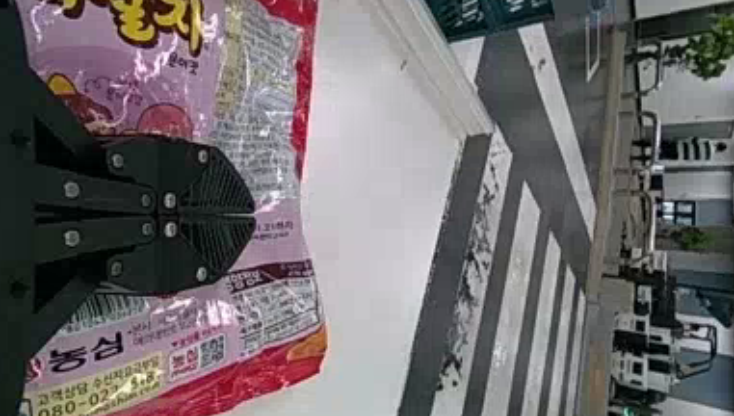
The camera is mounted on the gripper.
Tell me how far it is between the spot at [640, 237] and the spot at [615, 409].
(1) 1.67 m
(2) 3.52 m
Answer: 2
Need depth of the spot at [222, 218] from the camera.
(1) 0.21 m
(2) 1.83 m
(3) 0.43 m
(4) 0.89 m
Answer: 1
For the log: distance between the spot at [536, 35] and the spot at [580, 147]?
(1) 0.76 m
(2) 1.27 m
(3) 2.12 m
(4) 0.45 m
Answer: 3
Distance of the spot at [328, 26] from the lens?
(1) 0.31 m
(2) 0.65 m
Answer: 1
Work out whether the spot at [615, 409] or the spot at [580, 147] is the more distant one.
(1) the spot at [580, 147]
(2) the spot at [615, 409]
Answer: 2
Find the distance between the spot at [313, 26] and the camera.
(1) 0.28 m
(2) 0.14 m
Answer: 1
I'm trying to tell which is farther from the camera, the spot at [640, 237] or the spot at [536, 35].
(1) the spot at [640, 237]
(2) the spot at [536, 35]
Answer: 1
